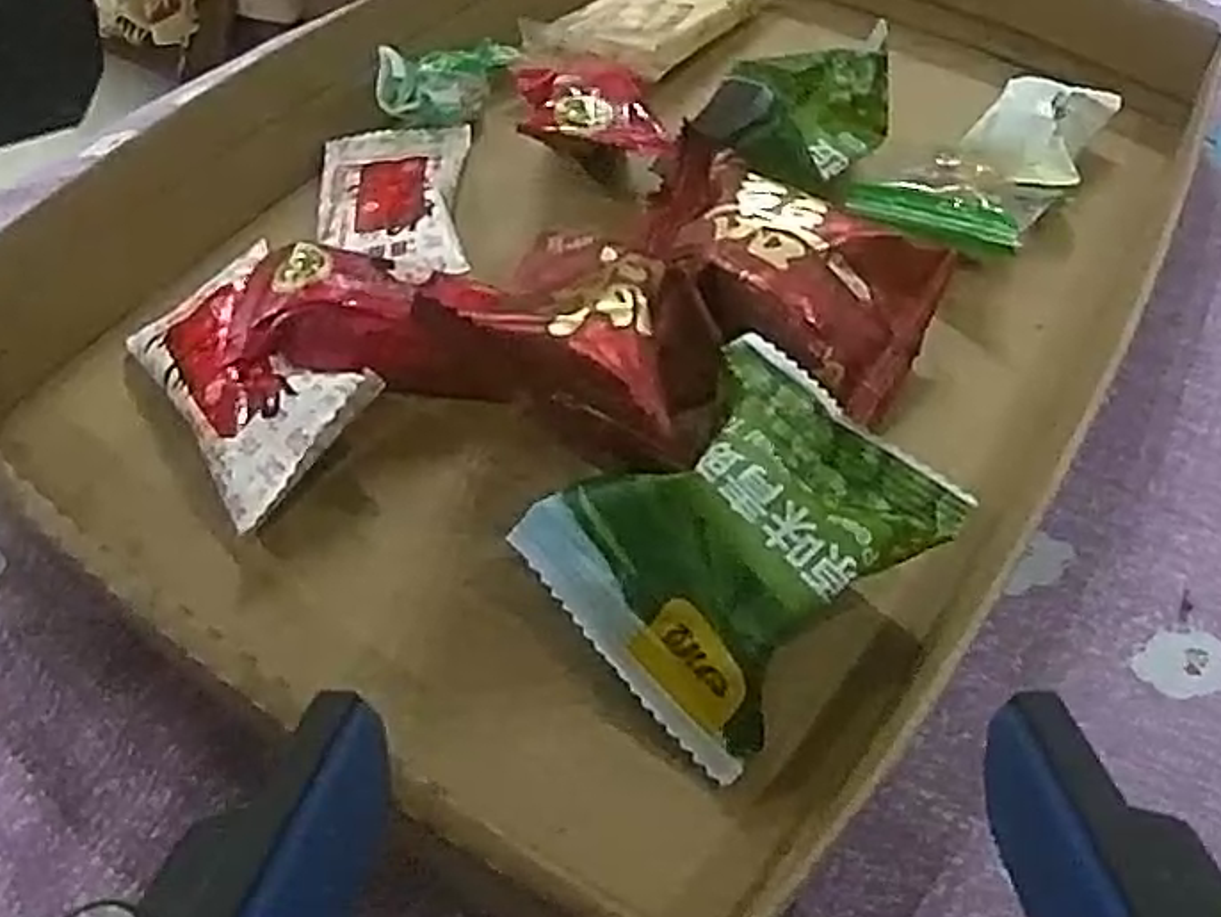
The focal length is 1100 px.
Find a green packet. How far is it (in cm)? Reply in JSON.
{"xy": [682, 570], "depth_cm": 16.2}
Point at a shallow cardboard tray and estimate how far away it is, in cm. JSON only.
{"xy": [554, 803], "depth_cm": 15.8}
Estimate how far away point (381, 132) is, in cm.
28.8
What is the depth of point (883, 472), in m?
0.18
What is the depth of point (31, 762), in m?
0.15
